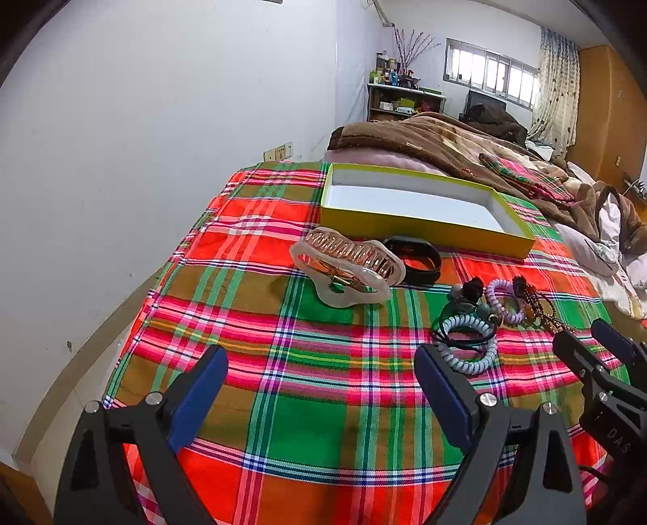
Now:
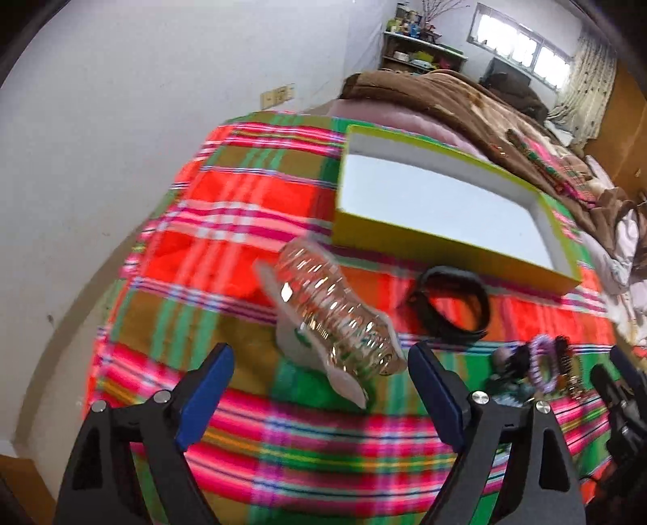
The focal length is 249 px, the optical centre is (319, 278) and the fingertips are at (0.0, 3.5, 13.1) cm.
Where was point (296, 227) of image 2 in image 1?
[296, 226]
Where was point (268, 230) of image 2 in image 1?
[278, 228]
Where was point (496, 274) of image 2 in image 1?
[449, 243]
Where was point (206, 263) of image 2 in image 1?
[235, 246]
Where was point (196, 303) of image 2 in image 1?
[228, 267]
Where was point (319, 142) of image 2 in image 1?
[312, 179]
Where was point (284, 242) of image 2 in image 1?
[288, 234]
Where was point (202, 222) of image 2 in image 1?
[231, 226]
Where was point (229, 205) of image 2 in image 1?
[250, 217]
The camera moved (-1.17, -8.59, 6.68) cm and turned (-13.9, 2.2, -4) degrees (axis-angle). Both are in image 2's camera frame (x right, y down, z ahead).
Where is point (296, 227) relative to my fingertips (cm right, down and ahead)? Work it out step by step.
In image 1: (296, 226)
Lens distortion: small
Without the rotation = (296, 226) rotated by (13.9, -2.2, 4) degrees = (290, 156)
Shift in y = 156 - 227 = -71 px
Pixels from centre = 156 - 278 = -122 px
Depth = (focal length × move down - pixels from centre × move ahead) / shift = (249 × (-8.59) - (-122) × 6.68) / (-71) = (-2138.91 - (-814.96)) / (-71) = -1323.95 / (-71) = 18.6 cm
Right of the camera = (x - centre x) × depth / focal length = (296 - 319) × 18.6 / 249 = -1.7 cm
Down from the camera = (y - centre y) × depth / focal length = (227 - 278) × 18.6 / 249 = -3.8 cm
Offset = (right, down, depth) - fingertips = (-1.7, -3.8, 18.6) - (0.0, 3.5, 13.1) = (-1.7, -7.3, 5.5) cm
Would the fingertips close on that exact spot? no
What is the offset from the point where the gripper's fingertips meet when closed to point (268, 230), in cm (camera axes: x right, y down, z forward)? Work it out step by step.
In image 1: (278, 228)
Lens distortion: small
Without the rotation = (278, 228) rotated by (13.9, -2.2, 4) degrees = (270, 156)
Shift in y = 156 - 230 = -74 px
Pixels from centre = 156 - 278 = -122 px
Depth = (focal length × move down - pixels from centre × move ahead) / shift = (249 × (-8.59) - (-122) × 6.68) / (-74) = (-2138.91 - (-814.96)) / (-74) = -1323.95 / (-74) = 17.9 cm
Right of the camera = (x - centre x) × depth / focal length = (268 - 319) × 17.9 / 249 = -3.7 cm
Down from the camera = (y - centre y) × depth / focal length = (230 - 278) × 17.9 / 249 = -3.5 cm
Offset = (right, down, depth) - fingertips = (-3.7, -3.5, 17.9) - (0.0, 3.5, 13.1) = (-3.7, -7.0, 4.8) cm
Would the fingertips close on that exact spot? no
